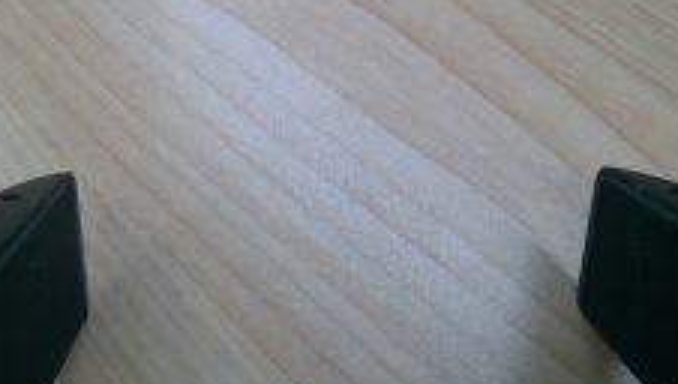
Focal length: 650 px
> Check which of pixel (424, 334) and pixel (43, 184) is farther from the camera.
pixel (424, 334)
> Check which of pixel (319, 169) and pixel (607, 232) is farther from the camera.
pixel (319, 169)
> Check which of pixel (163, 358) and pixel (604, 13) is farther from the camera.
pixel (604, 13)
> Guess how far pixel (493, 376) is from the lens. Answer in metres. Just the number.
0.102
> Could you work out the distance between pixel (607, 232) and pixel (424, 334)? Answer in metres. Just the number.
0.031
